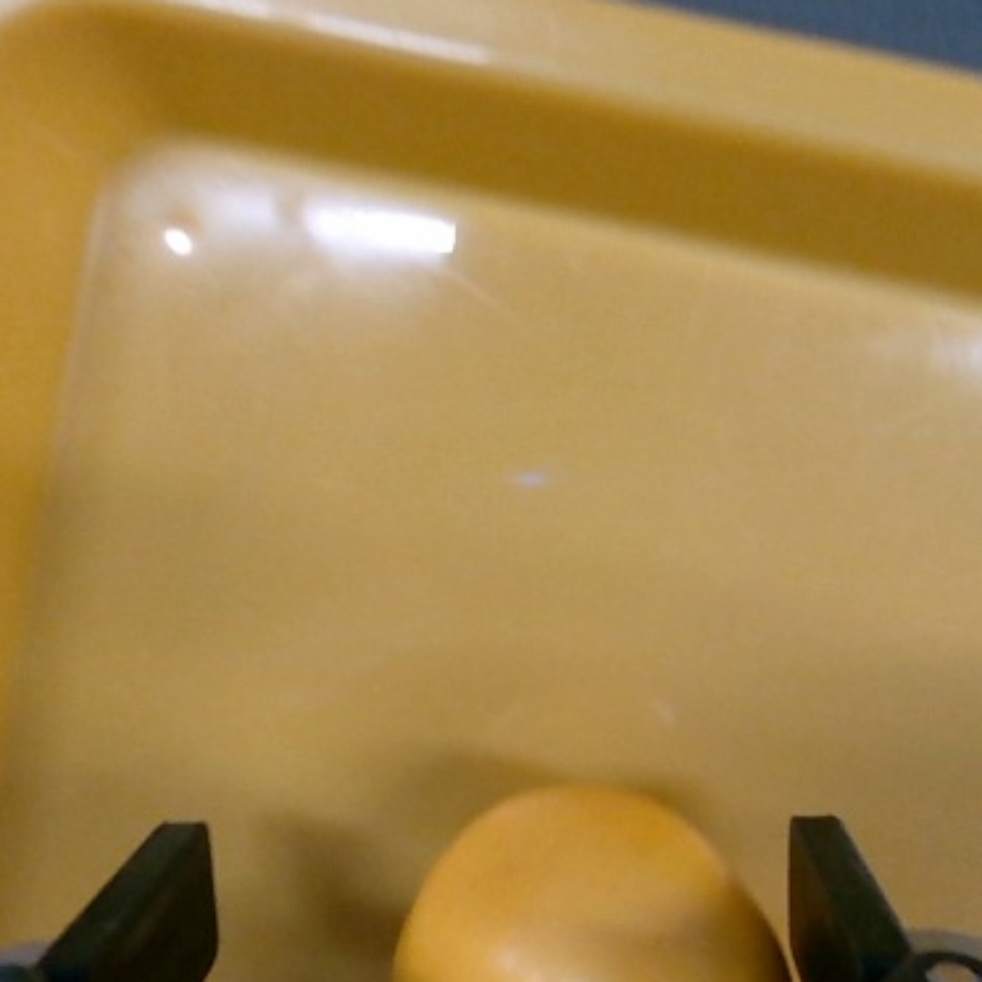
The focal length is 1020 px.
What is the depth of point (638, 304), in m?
0.168
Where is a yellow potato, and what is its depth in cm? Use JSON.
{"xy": [588, 956], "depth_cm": 13.0}
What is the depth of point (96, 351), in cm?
16.8
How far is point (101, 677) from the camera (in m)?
0.171
